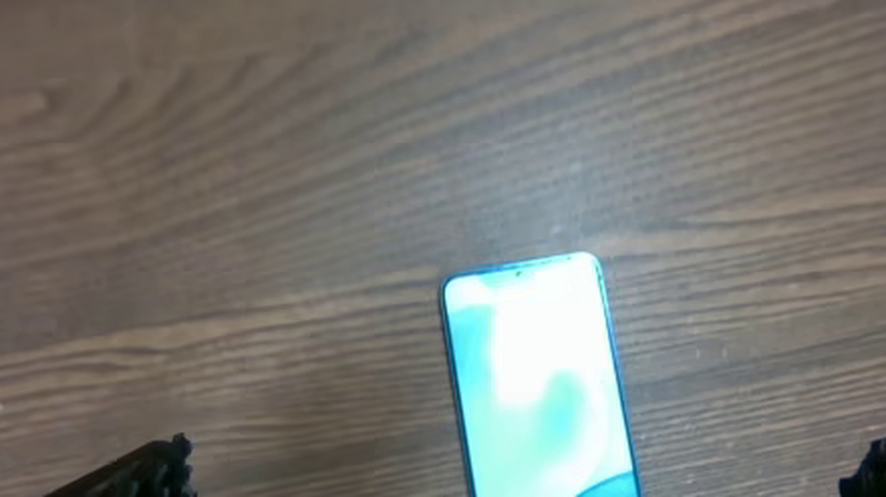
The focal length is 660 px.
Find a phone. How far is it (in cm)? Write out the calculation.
Pixel: (554, 489)
Opposite edges: (465, 453), (626, 426)
Apparent span = sqrt((626 - 465)^2 + (453 - 426)^2) = 163 px
Real span ≈ 7.4 cm
Depth = focal length * real span / apparent span = 660 * 7.4 / 163 = 30.0 cm
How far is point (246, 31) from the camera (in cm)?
32.5
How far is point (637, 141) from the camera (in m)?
0.328
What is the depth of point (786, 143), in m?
0.333
